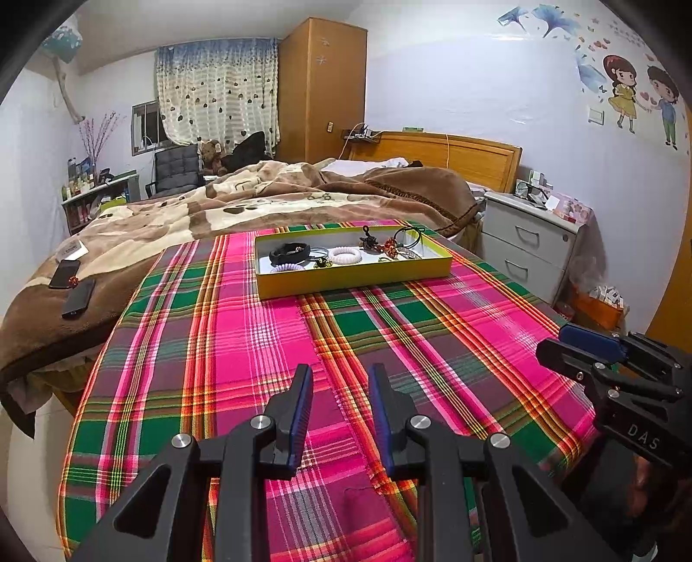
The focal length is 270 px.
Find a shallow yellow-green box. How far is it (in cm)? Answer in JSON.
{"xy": [433, 264], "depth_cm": 36.3}
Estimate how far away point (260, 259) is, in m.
0.413
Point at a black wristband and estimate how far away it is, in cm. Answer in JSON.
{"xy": [280, 254], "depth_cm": 37.8}
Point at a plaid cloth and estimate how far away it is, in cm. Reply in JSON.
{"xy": [195, 358], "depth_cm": 22.2}
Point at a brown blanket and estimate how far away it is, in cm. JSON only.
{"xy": [265, 194], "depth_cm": 112.5}
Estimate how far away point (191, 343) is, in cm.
23.8
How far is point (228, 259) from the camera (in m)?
0.411
